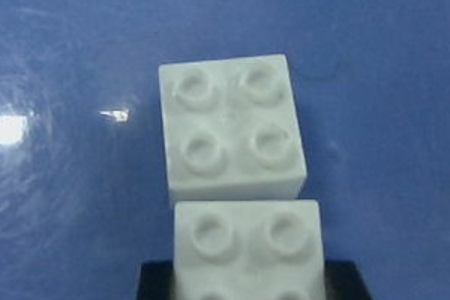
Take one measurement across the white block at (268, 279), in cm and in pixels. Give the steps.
True size: about 3.1 cm
Edge pixels: (175, 282), (322, 278)
Apparent size = sqrt((322 - 175)^2 + (282 - 278)^2) = 147 px
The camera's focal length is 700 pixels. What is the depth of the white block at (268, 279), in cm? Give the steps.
Distance = focal length * true size / apparent size = 700 * 3.1 / 147 = 14.8 cm
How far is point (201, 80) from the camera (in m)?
0.17
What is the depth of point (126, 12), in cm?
20.2
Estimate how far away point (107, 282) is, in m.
0.17
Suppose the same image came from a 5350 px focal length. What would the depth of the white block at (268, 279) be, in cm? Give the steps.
Distance = focal length * true size / apparent size = 5350 * 3.1 / 147 = 112.8 cm
